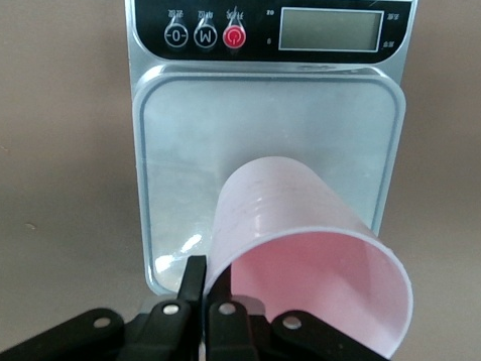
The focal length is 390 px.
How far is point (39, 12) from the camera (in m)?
0.202
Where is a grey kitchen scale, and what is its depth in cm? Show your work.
Pixel: (264, 54)
Edges: (133, 122), (401, 122)
Span in the image = 401 - 133 = 268 px
Actual span ~ 14.6 cm
Depth = focal length * actual span / span in the image = 390 * 14.6 / 268 = 21.2 cm
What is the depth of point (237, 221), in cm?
15.2
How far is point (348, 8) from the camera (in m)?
0.200
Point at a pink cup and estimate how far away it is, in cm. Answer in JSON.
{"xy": [301, 251], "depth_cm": 20.1}
